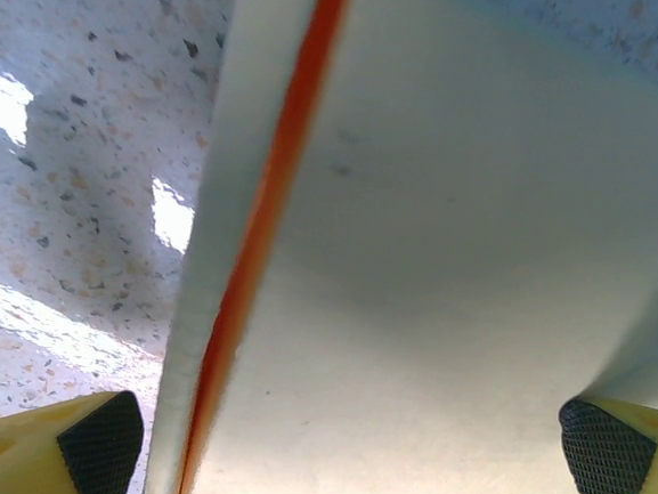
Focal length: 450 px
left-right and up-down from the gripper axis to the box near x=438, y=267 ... 1.6cm right, then 3.2cm up
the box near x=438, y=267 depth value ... 8.4cm
